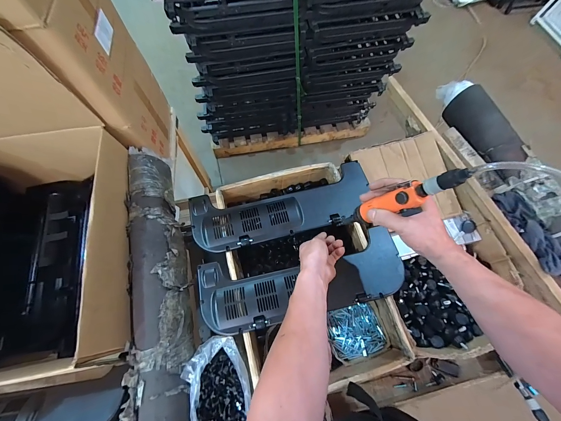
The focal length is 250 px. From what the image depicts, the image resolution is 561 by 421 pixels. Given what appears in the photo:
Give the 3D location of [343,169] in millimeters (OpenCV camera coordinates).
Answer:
(176, -114, 688)

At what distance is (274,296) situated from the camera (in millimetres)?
549

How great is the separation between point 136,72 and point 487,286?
98.7 cm

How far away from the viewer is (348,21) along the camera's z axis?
1200mm

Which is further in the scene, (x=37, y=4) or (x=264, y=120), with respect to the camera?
(x=264, y=120)

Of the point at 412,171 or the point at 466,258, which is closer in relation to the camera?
the point at 466,258

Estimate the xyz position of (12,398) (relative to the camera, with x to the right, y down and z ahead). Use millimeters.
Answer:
(-642, 450, 589)

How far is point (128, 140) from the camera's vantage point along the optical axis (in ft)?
2.277

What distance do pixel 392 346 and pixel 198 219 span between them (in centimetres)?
57.5

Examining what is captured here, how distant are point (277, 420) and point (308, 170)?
1.818 feet

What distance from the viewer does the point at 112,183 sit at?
0.617 m

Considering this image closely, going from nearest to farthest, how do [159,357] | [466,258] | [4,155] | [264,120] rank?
[466,258]
[159,357]
[4,155]
[264,120]

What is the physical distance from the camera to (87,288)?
0.487m

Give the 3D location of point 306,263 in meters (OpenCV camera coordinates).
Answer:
(0.052, 0.105, 0.489)

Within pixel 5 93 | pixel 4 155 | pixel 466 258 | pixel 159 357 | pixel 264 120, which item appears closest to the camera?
pixel 466 258

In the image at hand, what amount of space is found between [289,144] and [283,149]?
0.053m

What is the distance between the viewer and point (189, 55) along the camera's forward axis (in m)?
1.066

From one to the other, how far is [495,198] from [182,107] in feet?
6.611

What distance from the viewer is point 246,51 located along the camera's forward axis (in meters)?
1.071

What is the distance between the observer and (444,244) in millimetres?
377

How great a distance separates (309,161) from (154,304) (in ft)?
4.533

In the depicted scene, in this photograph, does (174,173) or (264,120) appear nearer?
(174,173)

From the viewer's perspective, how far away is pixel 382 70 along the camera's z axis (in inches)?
53.69
